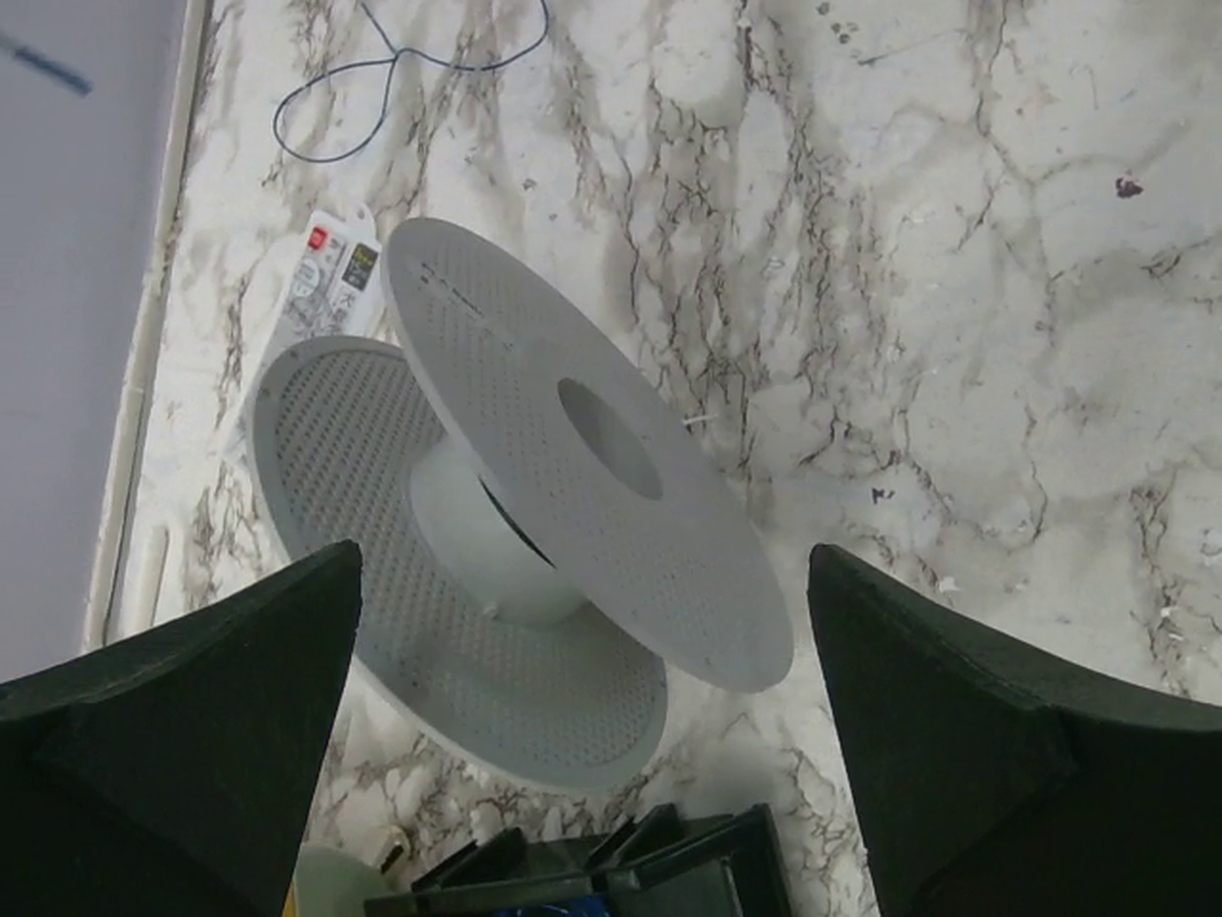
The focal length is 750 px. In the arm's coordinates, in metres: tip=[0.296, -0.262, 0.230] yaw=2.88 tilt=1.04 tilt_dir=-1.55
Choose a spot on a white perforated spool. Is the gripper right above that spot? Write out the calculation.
White perforated spool: pixel (558, 705)
Where the gripper would land: (802, 551)
Error right in the picture: about -0.057 m
Error up in the picture: about -0.050 m
Picture right, in the arm's axes = (cos(yaw), sin(yaw)) = (cos(2.88), sin(2.88)) = (-0.966, 0.259)
Picture up, in the arm's axes = (-sin(yaw), cos(yaw)) = (-0.259, -0.966)
Move = error right * picture right + error up * picture up = -0.057 * (-0.966, 0.259) + (-0.050) * (-0.259, -0.966) = (0.068, 0.034) m
Goal = tip + move = (0.296, -0.262) + (0.068, 0.034) = (0.364, -0.228) m
Distance to move = sqrt(0.068^2 + 0.034^2) = 0.076 m
Lined up (within 0.02 m)? 0.076 >= 0.02, so no
